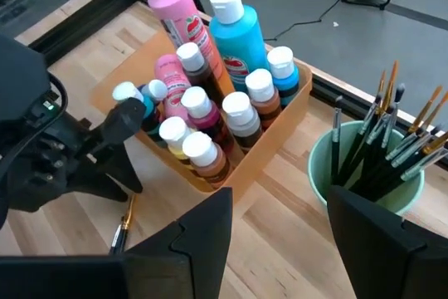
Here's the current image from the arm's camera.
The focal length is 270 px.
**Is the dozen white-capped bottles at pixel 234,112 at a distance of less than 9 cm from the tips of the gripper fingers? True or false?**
False

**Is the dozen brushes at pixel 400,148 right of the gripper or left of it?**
That's right.

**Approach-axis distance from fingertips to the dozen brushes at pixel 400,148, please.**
9.1 cm in the pointing direction.

